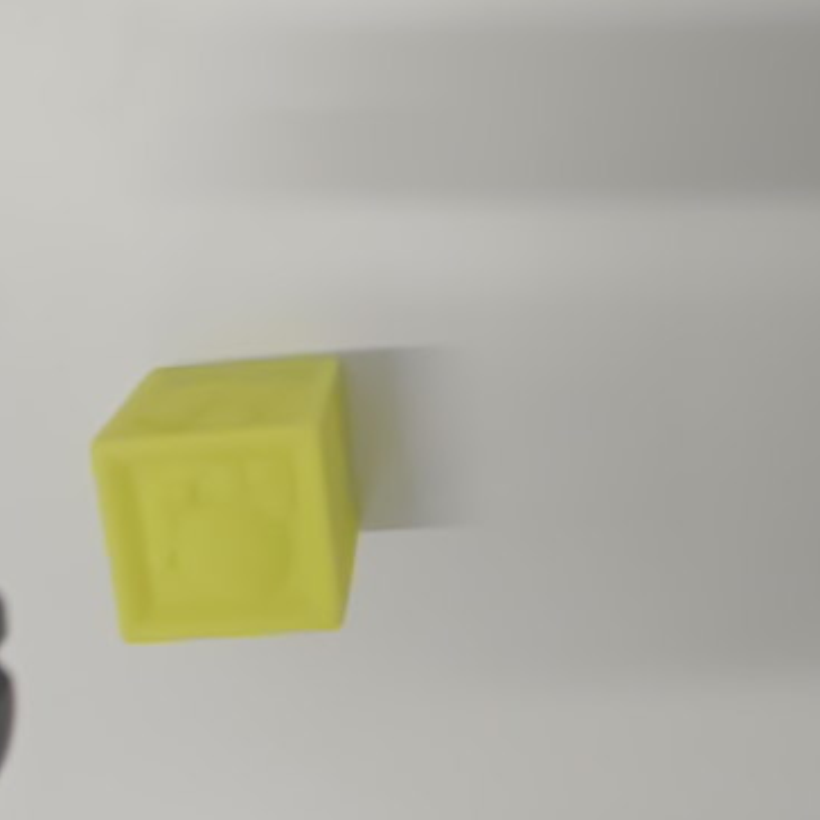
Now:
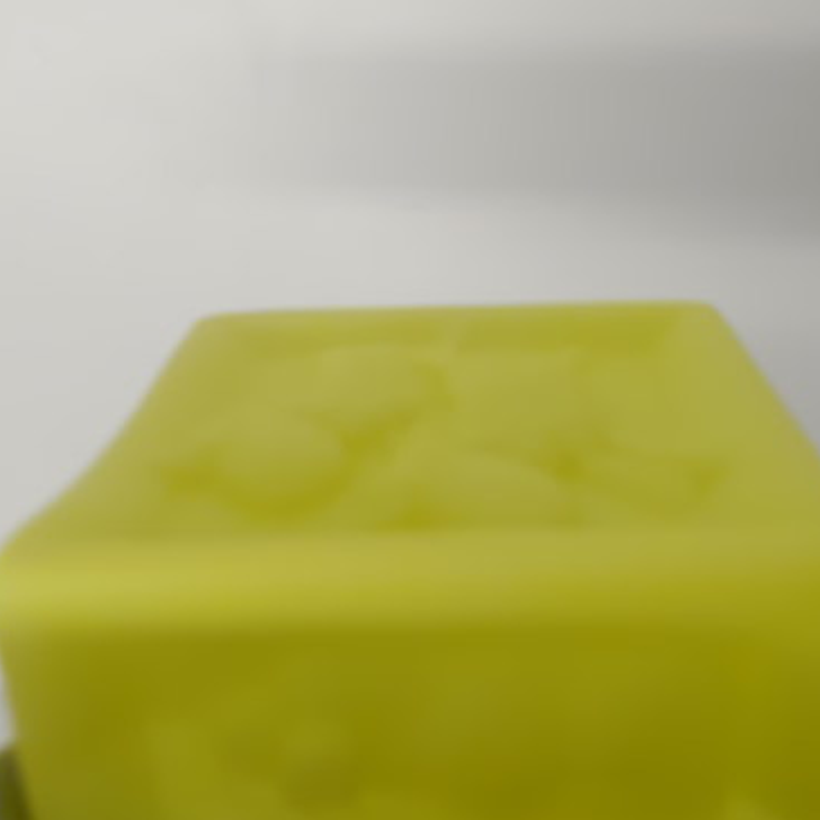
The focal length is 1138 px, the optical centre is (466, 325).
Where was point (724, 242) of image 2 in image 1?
[542, 511]
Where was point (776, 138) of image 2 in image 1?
[590, 401]
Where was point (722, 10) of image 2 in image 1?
[517, 269]
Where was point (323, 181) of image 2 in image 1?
[87, 464]
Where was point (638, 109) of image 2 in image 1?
[434, 375]
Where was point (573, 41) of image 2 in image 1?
[354, 307]
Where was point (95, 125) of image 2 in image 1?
out of view
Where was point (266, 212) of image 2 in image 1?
[26, 500]
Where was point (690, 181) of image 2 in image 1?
[499, 449]
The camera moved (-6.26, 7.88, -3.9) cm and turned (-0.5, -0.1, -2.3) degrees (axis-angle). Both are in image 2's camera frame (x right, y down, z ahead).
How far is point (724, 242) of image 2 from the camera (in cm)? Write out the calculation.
Match in image 1: (542, 511)
Lens distortion: small
Without the rotation = (542, 511) rotated by (0.5, 0.1, 2.3) degrees = (537, 504)
Disparity in y = 504 - 242 = 262 px
Pixels from centre = 504 - 325 = 179 px
Depth = (focal length × move down - pixels from centre × move ahead) / disparity = (1138 × 7.88 - 179 × (-3.9)) / 262 = (8967.44 - (-698.1)) / 262 = 9665.54 / 262 = 36.9 cm
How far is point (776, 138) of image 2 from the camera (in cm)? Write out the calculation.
Match in image 1: (590, 401)
Lens distortion: small
Without the rotation = (590, 401) rotated by (0.5, 0.1, 2.3) degrees = (589, 396)
Disparity in y = 396 - 138 = 258 px
Pixels from centre = 396 - 325 = 71 px
Depth = (focal length × move down - pixels from centre × move ahead) / disparity = (1138 × 7.88 - 71 × (-3.9)) / 258 = (8967.44 - (-276.9)) / 258 = 9244.34 / 258 = 35.8 cm
